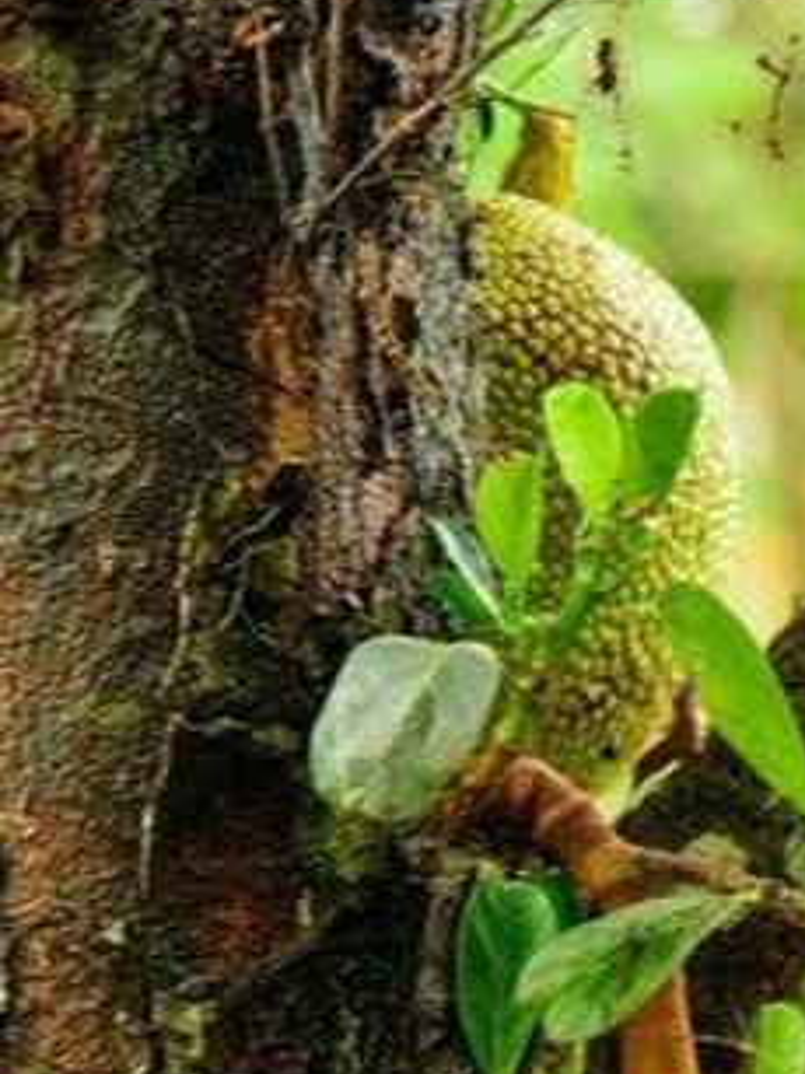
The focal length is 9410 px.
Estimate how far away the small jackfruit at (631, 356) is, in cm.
363.9
